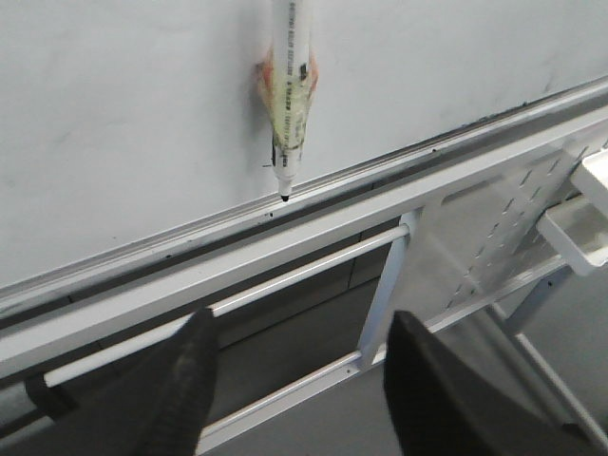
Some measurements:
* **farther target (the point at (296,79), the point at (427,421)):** the point at (296,79)
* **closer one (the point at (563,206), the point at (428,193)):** the point at (428,193)
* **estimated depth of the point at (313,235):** 12.8 in
